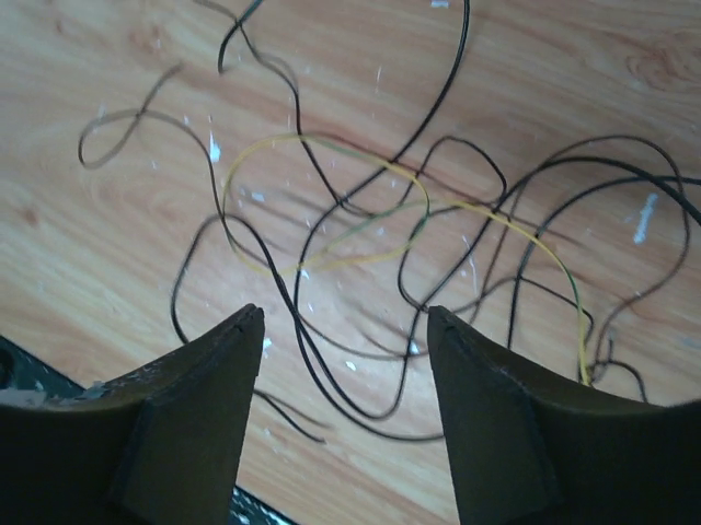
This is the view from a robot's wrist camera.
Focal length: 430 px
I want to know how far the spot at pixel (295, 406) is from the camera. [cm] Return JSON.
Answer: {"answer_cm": 29.7}
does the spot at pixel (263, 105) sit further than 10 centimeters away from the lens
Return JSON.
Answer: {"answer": true}
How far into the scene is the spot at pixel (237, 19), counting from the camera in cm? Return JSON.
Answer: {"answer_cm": 25.7}
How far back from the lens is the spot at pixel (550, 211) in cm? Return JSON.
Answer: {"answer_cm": 23.0}
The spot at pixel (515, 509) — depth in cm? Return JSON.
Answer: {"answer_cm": 7.6}
